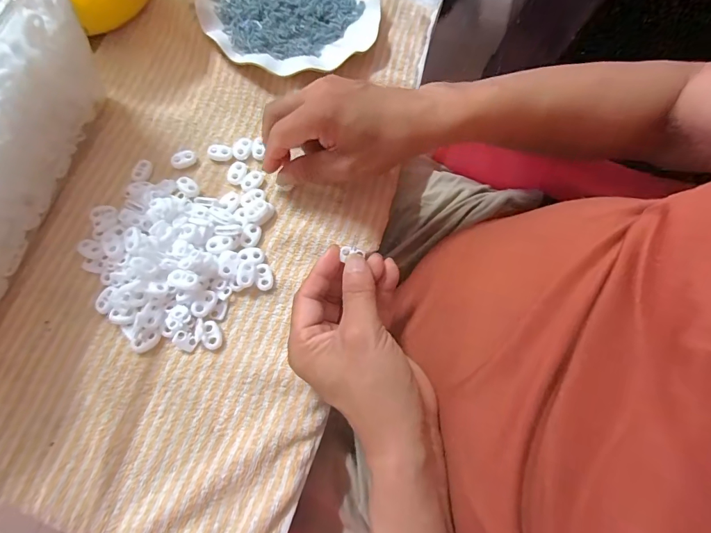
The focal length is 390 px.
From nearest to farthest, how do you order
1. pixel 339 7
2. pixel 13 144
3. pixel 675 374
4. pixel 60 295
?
pixel 675 374
pixel 13 144
pixel 60 295
pixel 339 7

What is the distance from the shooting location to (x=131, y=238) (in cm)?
29.2

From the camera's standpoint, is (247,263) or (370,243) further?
(370,243)

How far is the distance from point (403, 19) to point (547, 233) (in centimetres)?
29.2

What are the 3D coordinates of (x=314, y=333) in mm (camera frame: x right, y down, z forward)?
(-29, 44, 264)

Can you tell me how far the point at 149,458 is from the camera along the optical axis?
269 mm

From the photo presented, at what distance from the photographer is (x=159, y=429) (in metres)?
0.274

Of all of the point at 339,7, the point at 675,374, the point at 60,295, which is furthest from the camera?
the point at 339,7

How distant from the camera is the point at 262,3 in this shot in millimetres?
385

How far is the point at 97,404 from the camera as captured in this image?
271 mm

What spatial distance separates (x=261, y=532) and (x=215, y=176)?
0.910 feet

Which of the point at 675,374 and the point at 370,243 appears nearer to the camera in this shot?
the point at 675,374

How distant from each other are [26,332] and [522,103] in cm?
42.3

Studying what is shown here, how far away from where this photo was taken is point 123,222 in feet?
0.987

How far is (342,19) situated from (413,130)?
0.192m

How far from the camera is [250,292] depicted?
1.034 feet

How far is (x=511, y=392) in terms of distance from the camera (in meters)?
0.242

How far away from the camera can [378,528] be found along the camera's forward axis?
9.00 inches

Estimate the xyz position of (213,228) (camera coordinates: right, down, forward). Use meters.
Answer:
(-0.118, -0.031, 0.312)

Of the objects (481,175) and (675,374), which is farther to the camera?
(481,175)

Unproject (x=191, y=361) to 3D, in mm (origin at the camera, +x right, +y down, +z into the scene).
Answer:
(-126, 72, 291)

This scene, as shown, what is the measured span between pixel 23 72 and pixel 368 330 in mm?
281

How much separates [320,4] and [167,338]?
1.190 feet
